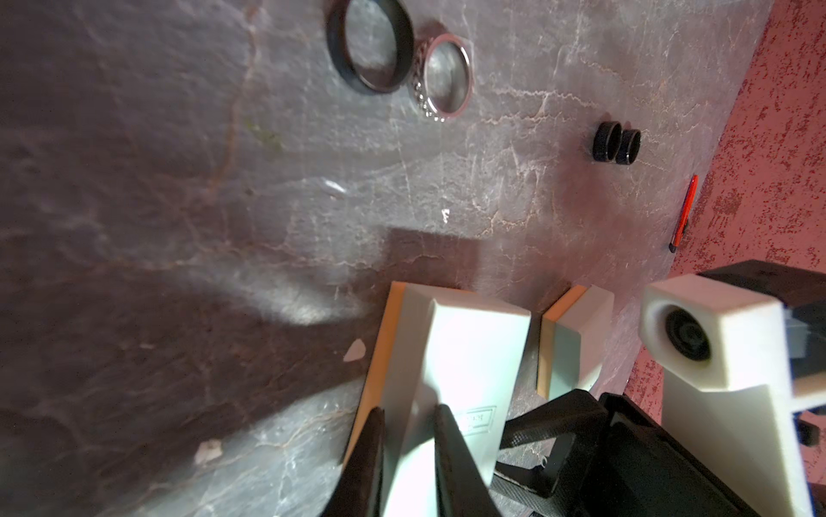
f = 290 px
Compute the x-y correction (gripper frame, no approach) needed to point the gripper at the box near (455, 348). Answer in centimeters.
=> The gripper should go 1.5 cm right and 2.1 cm up.
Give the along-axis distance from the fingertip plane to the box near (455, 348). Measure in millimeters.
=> 8 mm forward.
